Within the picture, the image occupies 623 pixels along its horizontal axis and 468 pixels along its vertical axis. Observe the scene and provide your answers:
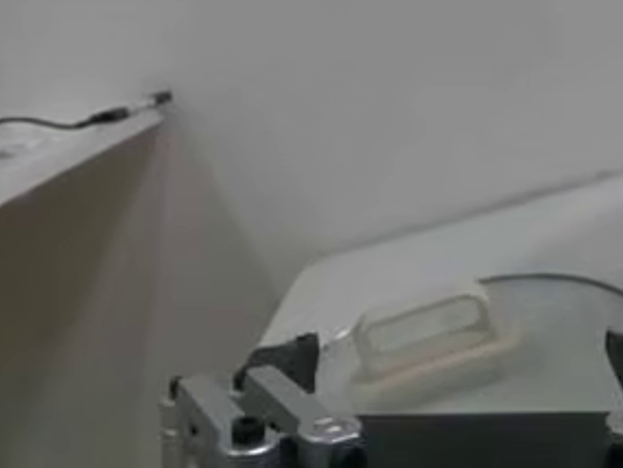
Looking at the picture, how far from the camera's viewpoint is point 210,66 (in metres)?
0.743

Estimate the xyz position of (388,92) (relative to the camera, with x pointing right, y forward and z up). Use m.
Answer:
(0.078, 0.711, 0.141)

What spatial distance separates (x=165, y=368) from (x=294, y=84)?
37.8 centimetres

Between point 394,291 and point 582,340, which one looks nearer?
point 582,340

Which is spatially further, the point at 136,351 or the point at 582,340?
the point at 136,351

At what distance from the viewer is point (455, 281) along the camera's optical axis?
1.988 feet

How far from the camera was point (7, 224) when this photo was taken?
859mm

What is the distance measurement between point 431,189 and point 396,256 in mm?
87

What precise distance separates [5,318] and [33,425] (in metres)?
0.146

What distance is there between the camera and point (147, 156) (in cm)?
79.5

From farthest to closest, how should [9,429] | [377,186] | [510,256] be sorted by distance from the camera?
[9,429], [377,186], [510,256]

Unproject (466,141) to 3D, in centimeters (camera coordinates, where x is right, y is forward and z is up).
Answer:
(15.8, 71.2, 9.4)

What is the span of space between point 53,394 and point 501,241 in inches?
23.19

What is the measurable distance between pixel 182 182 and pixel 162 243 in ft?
0.253

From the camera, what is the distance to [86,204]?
832 mm

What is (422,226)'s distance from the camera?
2.484ft

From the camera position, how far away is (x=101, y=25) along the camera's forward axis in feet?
2.472

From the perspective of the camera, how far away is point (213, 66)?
743 mm

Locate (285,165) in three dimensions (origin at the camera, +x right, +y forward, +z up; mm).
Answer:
(-25, 766, 73)

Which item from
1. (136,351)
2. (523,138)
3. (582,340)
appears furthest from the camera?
(136,351)

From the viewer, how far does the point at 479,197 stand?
732mm

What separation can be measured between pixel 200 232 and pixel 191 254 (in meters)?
0.029

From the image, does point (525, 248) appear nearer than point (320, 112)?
Yes
